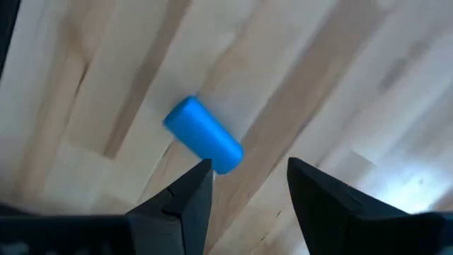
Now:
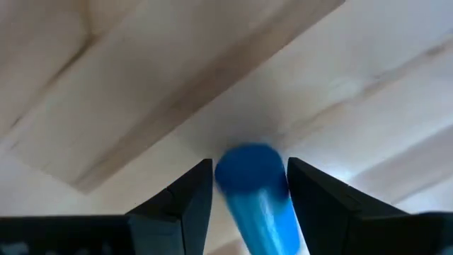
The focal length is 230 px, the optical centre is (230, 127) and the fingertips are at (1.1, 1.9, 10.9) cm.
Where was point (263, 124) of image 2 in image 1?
[187, 85]
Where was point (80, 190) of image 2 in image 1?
[108, 156]
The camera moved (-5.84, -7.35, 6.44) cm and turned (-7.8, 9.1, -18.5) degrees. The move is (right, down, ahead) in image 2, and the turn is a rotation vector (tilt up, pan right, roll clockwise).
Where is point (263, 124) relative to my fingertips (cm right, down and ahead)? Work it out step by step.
In image 1: (187, 85)
Lens distortion: small
Without the rotation = (187, 85) rotated by (7.8, -9.1, 18.5) degrees = (168, 31)
Parallax in x = 168 - 263 = -95 px
Pixels from centre = 168 - 230 = -62 px
Depth = (focal length · move right - pixels from centre · move ahead) / parallax = (230 · (-5.84) - (-62) · 6.44) / (-95) = (-1343.2 - (-399.28)) / (-95) = -943.92 / (-95) = 9.9 cm
Right of the camera = (x - centre x) · depth / focal length = (263 - 230) · 9.9 / 230 = 1.4 cm
Down from the camera = (y - centre y) · depth / focal length = (124 - 127) · 9.9 / 230 = -0.1 cm
From the fingertips = (right, down, depth) - fingertips = (1.4, -0.1, 9.9) - (1.1, 1.9, 10.9) = (0.3, -2.0, -1.0) cm
Would closing now pinch that exact spot? no
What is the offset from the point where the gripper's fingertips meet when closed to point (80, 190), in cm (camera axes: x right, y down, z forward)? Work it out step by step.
In image 1: (108, 156)
Lens distortion: small
Without the rotation = (108, 156) rotated by (7.8, -9.1, 18.5) degrees = (58, 76)
Parallax in y = 76 - 190 = -114 px
Pixels from centre = 76 - 127 = -51 px
Depth = (focal length · move down - pixels from centre · move ahead) / parallax = (230 · (-7.35) - (-51) · 6.44) / (-114) = (-1690.5 - (-328.44)) / (-114) = -1362.06 / (-114) = 11.9 cm
Right of the camera = (x - centre x) · depth / focal length = (80 - 230) · 11.9 / 230 = -7.8 cm
Down from the camera = (y - centre y) · depth / focal length = (190 - 127) · 11.9 / 230 = 3.3 cm
From the fingertips = (right, down, depth) - fingertips = (-7.8, 3.3, 11.9) - (1.1, 1.9, 10.9) = (-8.9, 1.4, 1.0) cm
Would closing now pinch that exact spot? no
